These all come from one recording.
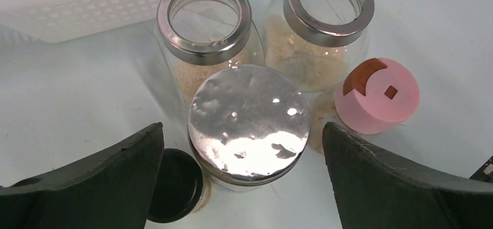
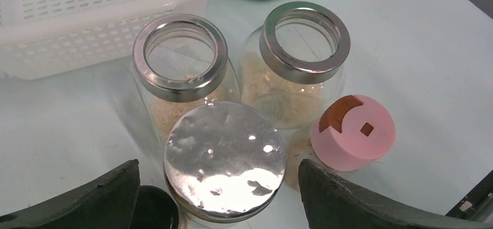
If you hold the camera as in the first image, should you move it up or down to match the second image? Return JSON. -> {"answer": "up"}
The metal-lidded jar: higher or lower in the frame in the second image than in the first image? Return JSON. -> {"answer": "lower"}
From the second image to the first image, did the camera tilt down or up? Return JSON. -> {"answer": "down"}
